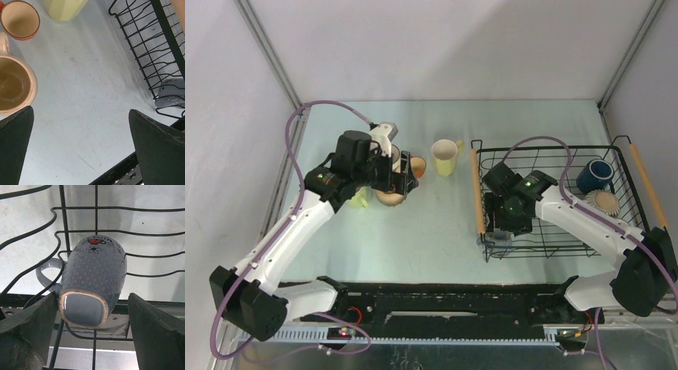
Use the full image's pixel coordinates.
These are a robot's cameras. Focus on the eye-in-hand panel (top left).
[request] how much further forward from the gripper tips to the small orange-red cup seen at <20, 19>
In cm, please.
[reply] 23.0
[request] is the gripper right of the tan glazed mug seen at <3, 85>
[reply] yes
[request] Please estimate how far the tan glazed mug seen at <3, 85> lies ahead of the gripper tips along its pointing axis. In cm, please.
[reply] 13.2
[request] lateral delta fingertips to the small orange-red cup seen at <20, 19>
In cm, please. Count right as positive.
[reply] -11.7
